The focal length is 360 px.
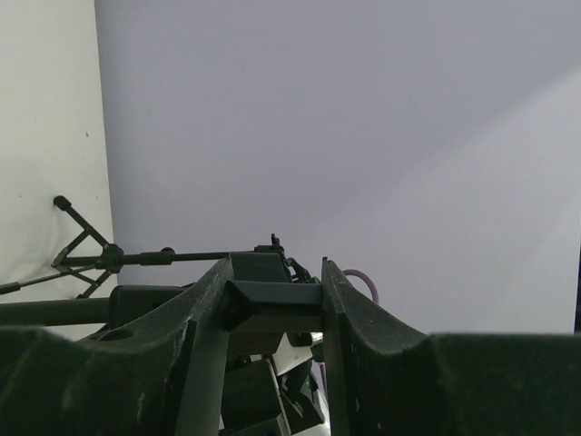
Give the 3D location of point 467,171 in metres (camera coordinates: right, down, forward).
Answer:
(0.354, -0.104, 0.718)

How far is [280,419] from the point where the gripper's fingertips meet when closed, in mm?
173

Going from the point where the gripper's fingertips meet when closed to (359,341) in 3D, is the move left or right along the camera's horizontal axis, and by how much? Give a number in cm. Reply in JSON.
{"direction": "right", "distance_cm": 1.9}

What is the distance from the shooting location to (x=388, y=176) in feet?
2.354

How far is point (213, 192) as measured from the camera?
0.713 metres

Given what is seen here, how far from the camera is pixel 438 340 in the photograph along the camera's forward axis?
3.4 centimetres

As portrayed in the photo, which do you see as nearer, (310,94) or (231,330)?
(231,330)

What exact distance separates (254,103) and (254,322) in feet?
2.080

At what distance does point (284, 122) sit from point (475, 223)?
0.444 meters

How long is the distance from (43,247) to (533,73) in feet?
2.962

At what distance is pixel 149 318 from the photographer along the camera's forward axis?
86mm

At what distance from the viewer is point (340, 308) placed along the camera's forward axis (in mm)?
91

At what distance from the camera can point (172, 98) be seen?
0.689m

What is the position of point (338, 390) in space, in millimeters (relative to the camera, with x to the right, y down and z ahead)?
(10, 38, 79)

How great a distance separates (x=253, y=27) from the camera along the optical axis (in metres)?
0.682

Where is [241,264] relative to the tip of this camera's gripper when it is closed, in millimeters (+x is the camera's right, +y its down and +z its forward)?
(-17, 1, 14)

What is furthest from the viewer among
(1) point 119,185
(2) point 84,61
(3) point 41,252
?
(1) point 119,185

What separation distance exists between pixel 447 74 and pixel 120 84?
0.638 metres

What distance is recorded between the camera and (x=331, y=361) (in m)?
0.090

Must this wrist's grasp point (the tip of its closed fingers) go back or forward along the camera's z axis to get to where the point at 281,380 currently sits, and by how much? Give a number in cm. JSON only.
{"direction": "forward", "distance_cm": 20.9}

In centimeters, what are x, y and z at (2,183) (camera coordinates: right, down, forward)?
(-33.0, -4.5, 39.9)

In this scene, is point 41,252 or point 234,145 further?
point 234,145

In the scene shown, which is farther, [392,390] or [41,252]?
[41,252]

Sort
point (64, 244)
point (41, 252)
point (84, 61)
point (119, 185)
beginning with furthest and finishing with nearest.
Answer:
point (119, 185) > point (84, 61) > point (64, 244) > point (41, 252)

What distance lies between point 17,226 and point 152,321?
44.8cm

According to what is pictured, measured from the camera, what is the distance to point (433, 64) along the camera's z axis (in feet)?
2.277

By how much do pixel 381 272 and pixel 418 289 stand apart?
0.288 feet
